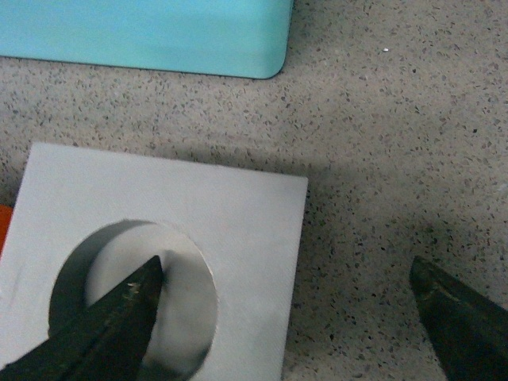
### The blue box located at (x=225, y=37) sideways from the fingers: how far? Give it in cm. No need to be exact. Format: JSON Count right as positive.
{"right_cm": -2}

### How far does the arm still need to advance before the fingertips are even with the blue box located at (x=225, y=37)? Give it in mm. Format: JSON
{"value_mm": 79}

